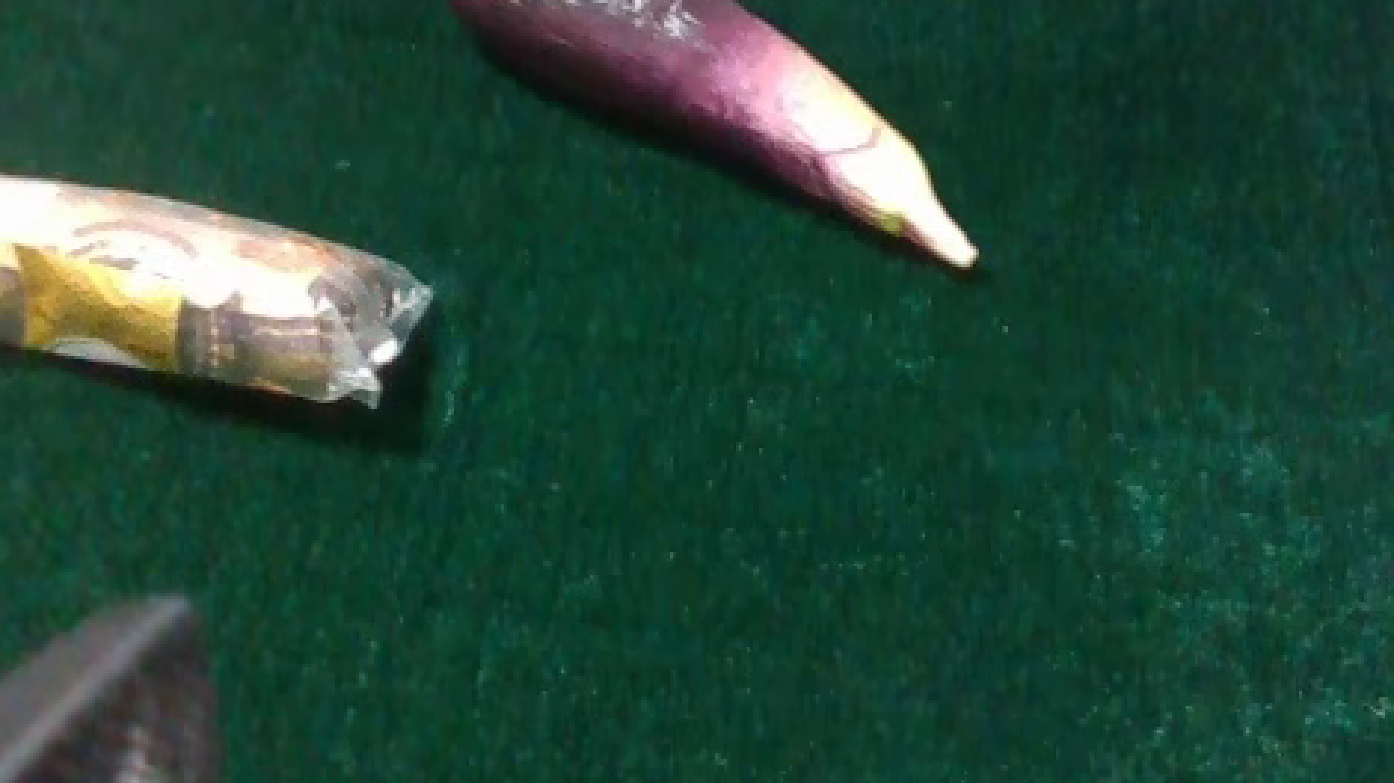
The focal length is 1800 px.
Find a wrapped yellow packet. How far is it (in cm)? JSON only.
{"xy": [152, 289], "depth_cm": 42.7}
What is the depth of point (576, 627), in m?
0.415
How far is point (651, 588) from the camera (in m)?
0.423
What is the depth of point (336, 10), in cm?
54.1
